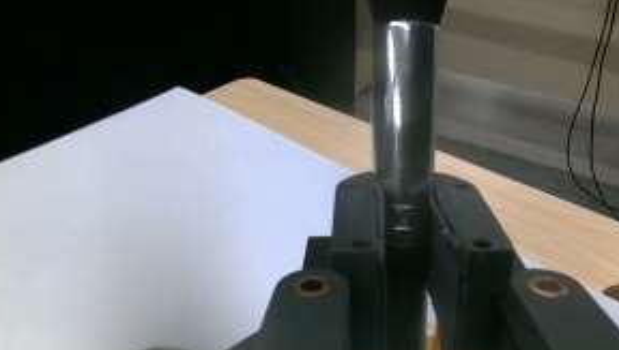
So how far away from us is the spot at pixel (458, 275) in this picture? 7.1 cm
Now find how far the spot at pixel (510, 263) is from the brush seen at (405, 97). 3.3 cm
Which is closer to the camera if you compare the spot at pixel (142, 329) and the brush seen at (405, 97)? The brush seen at (405, 97)
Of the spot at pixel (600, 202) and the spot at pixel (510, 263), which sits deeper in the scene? The spot at pixel (600, 202)
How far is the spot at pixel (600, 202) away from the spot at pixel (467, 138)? 56.5 cm
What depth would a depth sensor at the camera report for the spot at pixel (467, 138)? 180.3 cm
